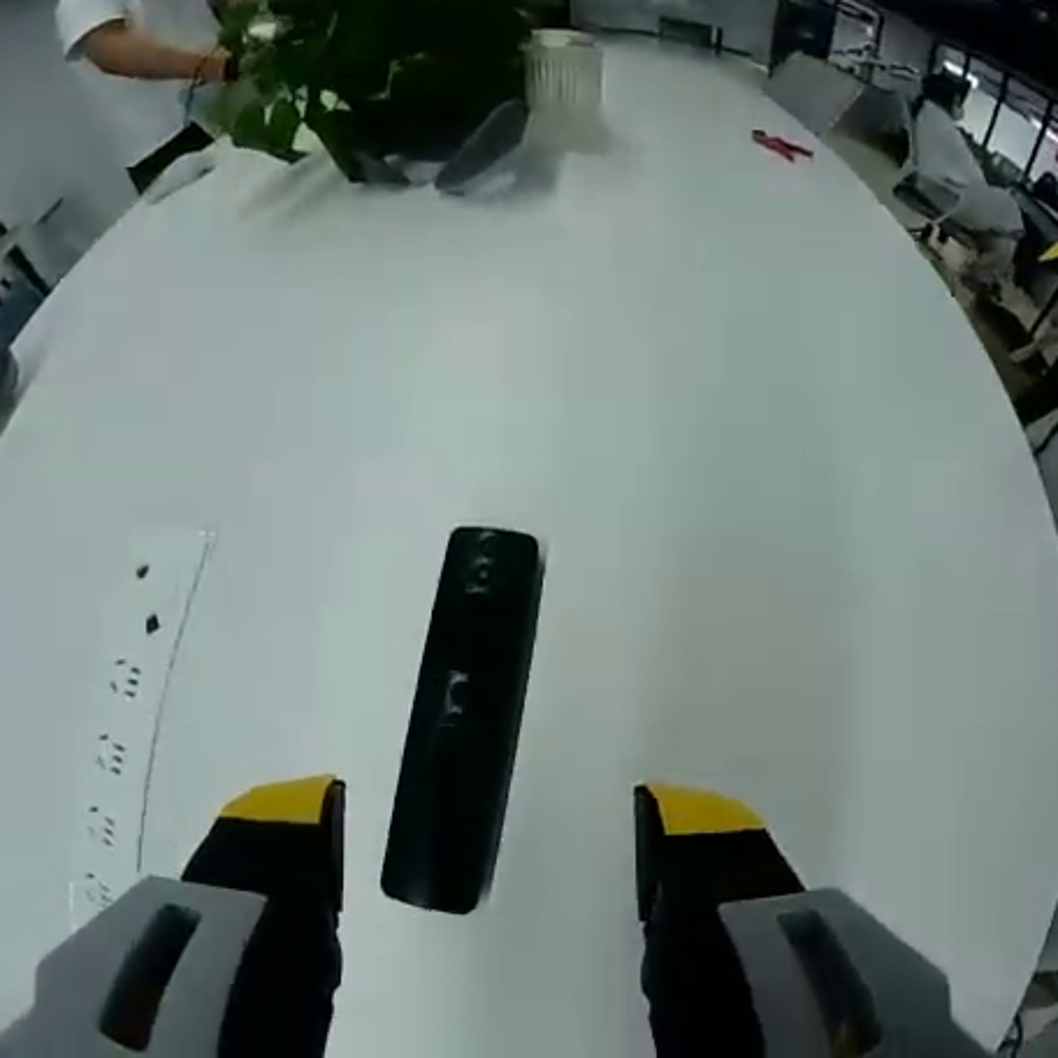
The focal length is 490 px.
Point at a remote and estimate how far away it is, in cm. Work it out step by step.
Location: (465, 718)
Opposite edges: (412, 710), (519, 730)
Size in pixels = sqrt((519 - 412)**2 + (730 - 710)**2) = 109 px
Actual size ~ 4.1 cm
Distance = focal length * actual size / size in pixels = 490 * 4.1 / 109 = 18.4 cm
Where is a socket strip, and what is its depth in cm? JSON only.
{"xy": [133, 711], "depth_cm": 19.0}
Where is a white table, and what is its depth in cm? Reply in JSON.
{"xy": [655, 409], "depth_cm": 23.5}
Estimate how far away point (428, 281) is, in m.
0.294
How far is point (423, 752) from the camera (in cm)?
17.0
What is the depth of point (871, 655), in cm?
17.4
